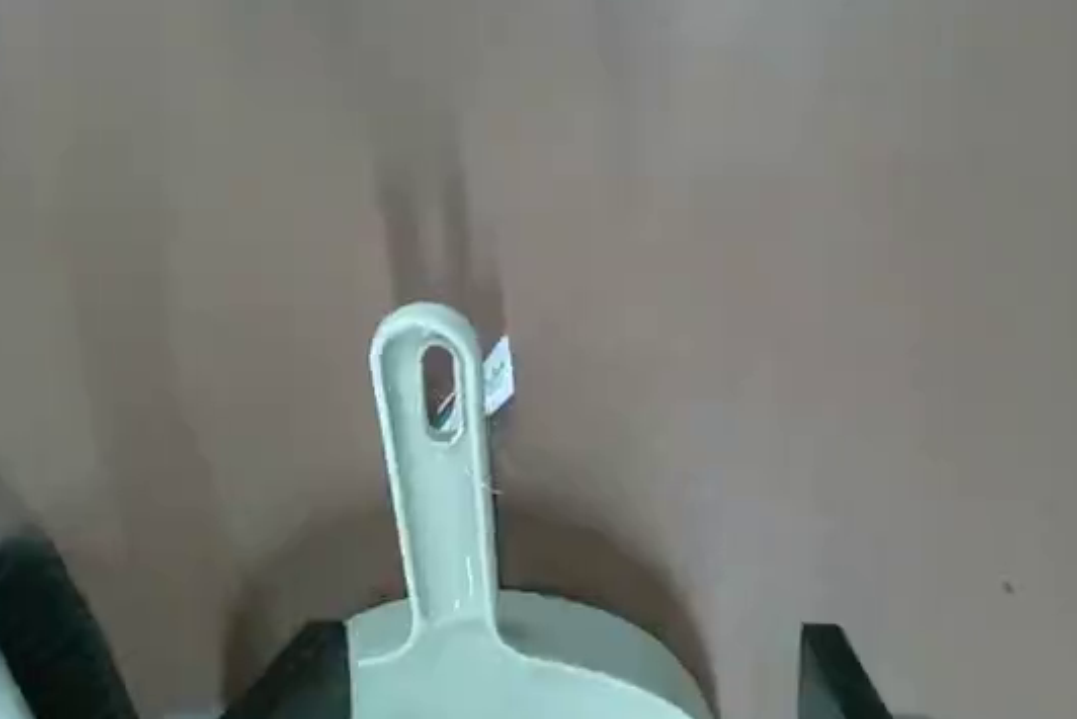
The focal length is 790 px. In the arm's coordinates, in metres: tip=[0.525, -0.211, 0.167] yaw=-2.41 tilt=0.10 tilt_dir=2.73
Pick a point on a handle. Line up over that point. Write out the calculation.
Handle: pixel (434, 450)
Going straight down, the gripper lands at: (590, 417)
Gap right in the image ≈ -0.048 m
Gap up in the image ≈ 0.008 m (measured parallel to the ground, though from here the point appears below the landing spot)
Image right, in the arm's axes = (cos(yaw), sin(yaw)) = (cos(-2.41), sin(-2.41)) = (-0.744, -0.668)
Image up, in the arm's axes = (-sin(yaw), cos(yaw)) = (0.668, -0.744)
Move = gap right × image right + gap up × image up = -0.048 × (-0.744, -0.668) + 0.008 × (0.668, -0.744) = (0.041, 0.026) m
New position = tip + move = (0.525, -0.211) + (0.041, 0.026) = (0.566, -0.185) m
Length of the move = √(0.041² + 0.026²) = 0.049 m
Lined up before moving (within 0.02 m)? 0.049 ≥ 0.02, so no
